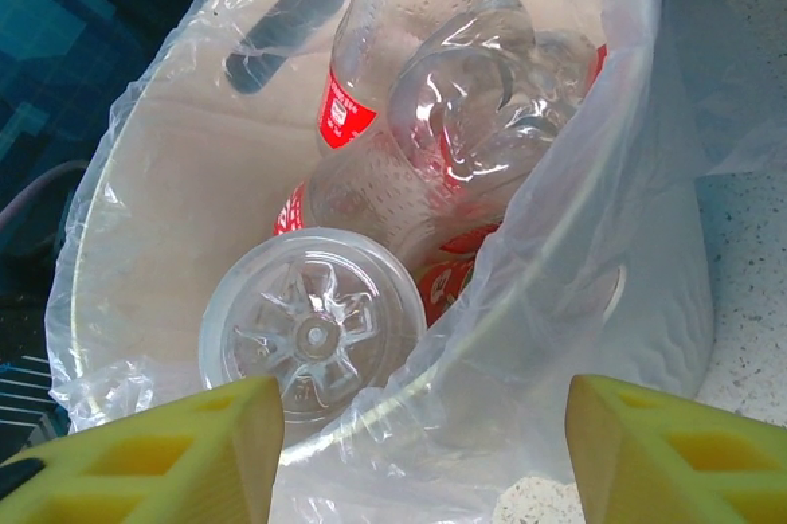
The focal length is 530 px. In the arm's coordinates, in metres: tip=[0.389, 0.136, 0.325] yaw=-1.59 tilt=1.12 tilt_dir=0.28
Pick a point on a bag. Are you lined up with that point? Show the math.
Bag: at (519, 332)
Spot straight below the gripper: (490, 428)
Offset right in the picture ≈ 0.012 m
Offset up in the picture ≈ 0.017 m
Picture right, in the arm's axes = (cos(yaw), sin(yaw)) = (cos(-1.59), sin(-1.59)) = (-0.019, -1.000)
Picture up, in the arm's axes = (-sin(yaw), cos(yaw)) = (1.000, -0.019)
Move = offset right · picture right + offset up · picture up = 0.012 · (-0.019, -1.000) + 0.017 · (1.000, -0.019) = (0.017, -0.012) m
Target = tip + move = (0.389, 0.136) + (0.017, -0.012) = (0.406, 0.124) m
Length of the move = √(0.017² + (-0.012)²) = 0.021 m
Lined up (within 0.02 m)? 0.021 ≥ 0.02, so no
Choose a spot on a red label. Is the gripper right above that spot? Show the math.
Red label: at (343, 117)
Spot straight below the gripper: (490, 428)
Offset right in the picture ≈ -0.085 m
Offset up in the picture ≈ 0.161 m
Picture right, in the arm's axes = (cos(yaw), sin(yaw)) = (cos(-1.59), sin(-1.59)) = (-0.019, -1.000)
Picture up, in the arm's axes = (-sin(yaw), cos(yaw)) = (1.000, -0.019)
Move = offset right · picture right + offset up · picture up = -0.085 · (-0.019, -1.000) + 0.161 · (1.000, -0.019) = (0.163, 0.082) m
Target = tip + move = (0.389, 0.136) + (0.163, 0.082) = (0.552, 0.218) m
Length of the move = √(0.163² + 0.082²) = 0.182 m
Lined up (within 0.02 m)? 0.182 ≥ 0.02, so no
